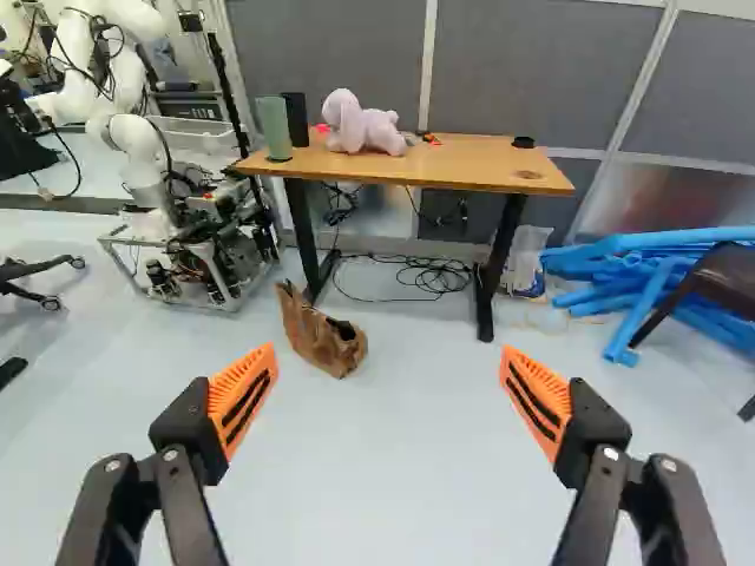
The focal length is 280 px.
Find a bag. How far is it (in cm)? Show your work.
Position in the image: (321, 336)
Edge pixels: (280, 309), (361, 362)
Apparent size = √((361 - 280)² + (362 - 309)²) = 97 px
Physical size ≈ 37.6 cm
Distance = focal length · physical size / apparent size = 280 · 37.6 / 97 = 108.5 cm
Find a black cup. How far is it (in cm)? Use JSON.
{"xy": [296, 122], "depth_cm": 99.8}
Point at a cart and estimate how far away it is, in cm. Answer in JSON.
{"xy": [195, 265], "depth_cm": 127.2}
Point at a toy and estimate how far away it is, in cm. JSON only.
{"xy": [360, 122], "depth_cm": 93.6}
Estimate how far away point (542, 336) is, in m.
1.30
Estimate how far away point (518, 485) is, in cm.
84.9
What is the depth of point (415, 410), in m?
1.03
